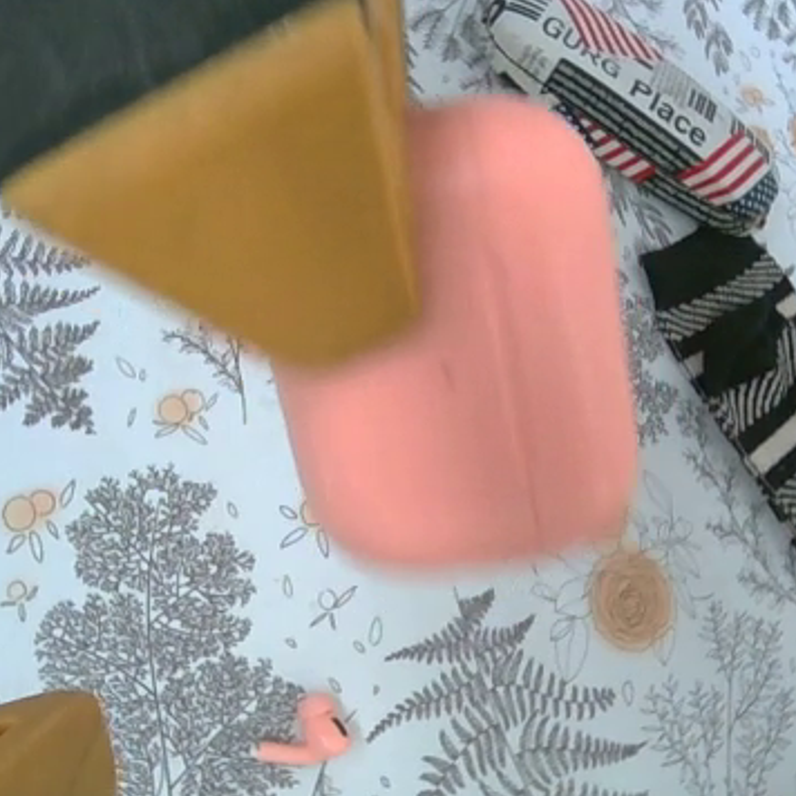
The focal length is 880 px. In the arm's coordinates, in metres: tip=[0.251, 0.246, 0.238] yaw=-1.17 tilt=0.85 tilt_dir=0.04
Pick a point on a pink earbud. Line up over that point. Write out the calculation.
Pink earbud: at (323, 736)
Spot straight below the gripper: (214, 714)
Offset right in the picture ~ 0.034 m
Offset up in the picture ~ -0.007 m
Picture right, in the arm's axes = (cos(yaw), sin(yaw)) = (cos(-1.17), sin(-1.17)) = (0.390, -0.921)
Picture up, in the arm's axes = (-sin(yaw), cos(yaw)) = (0.921, 0.390)
Move = offset right * picture right + offset up * picture up = 0.034 * (0.390, -0.921) + (-0.007) * (0.921, 0.390) = (0.007, -0.034) m
New position = tip + move = (0.251, 0.246) + (0.007, -0.034) = (0.258, 0.212) m
Length of the move = sqrt(0.007**2 + (-0.034)**2) = 0.035 m
Lined up already (within 0.02 m)? 0.035 >= 0.02, so no
